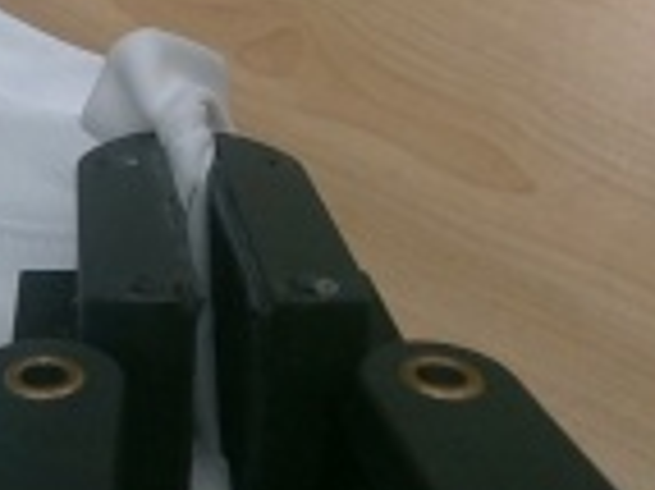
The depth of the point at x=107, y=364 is 3 inches.
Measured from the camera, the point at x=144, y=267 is 3 inches away.
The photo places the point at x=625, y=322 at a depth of 8 inches.
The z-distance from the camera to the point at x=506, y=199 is 8 inches.
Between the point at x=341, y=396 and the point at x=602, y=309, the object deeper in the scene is the point at x=602, y=309.
